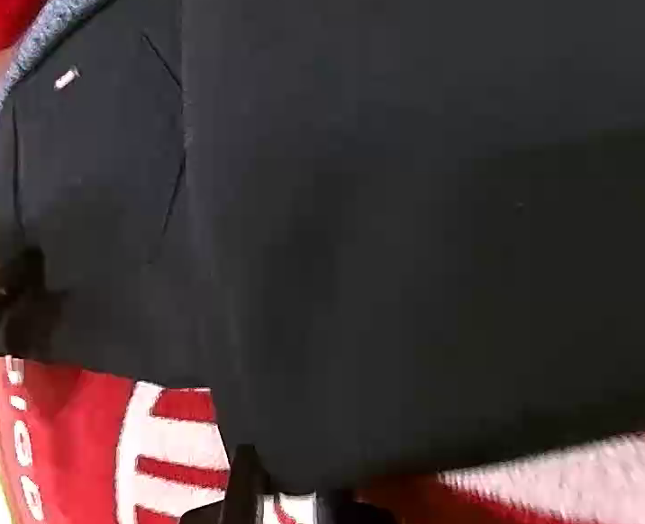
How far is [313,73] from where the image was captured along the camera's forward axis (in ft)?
0.386

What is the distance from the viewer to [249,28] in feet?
0.414

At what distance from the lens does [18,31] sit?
16.96 inches

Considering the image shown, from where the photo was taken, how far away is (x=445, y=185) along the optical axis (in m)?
0.103

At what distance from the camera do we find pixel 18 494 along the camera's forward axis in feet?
1.164
